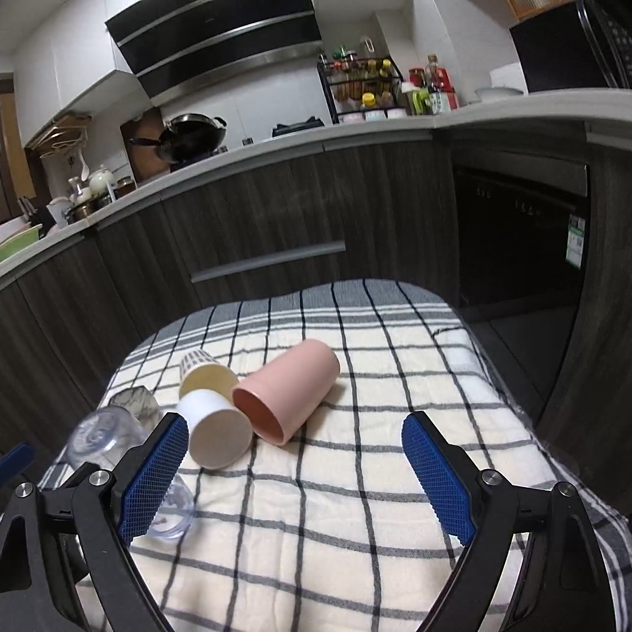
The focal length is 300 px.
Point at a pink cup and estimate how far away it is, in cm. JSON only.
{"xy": [278, 398], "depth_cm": 26.2}
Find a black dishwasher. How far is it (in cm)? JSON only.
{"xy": [523, 209], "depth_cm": 45.1}
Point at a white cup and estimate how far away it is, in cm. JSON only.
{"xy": [218, 429], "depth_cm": 26.3}
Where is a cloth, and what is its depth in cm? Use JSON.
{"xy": [321, 532], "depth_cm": 20.1}
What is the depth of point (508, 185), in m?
0.479
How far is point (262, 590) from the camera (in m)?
0.163
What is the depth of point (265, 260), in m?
1.031
